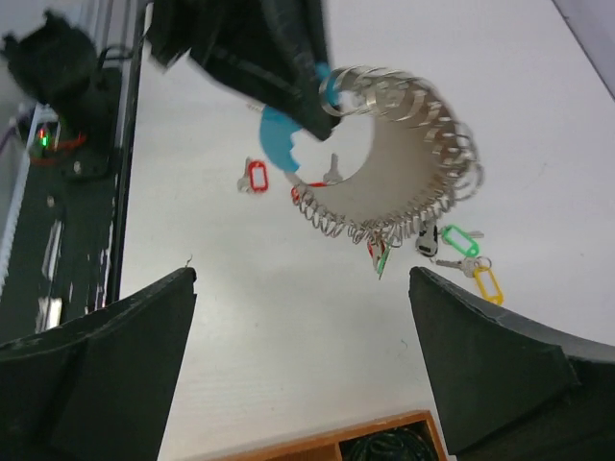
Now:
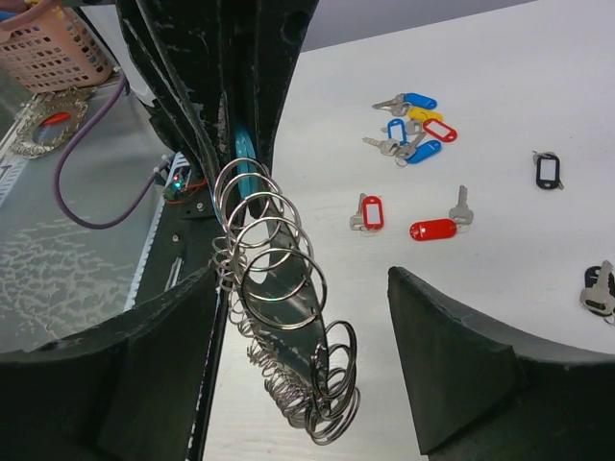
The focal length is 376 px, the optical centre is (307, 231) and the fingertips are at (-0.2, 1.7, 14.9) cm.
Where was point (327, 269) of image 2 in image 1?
[220, 224]
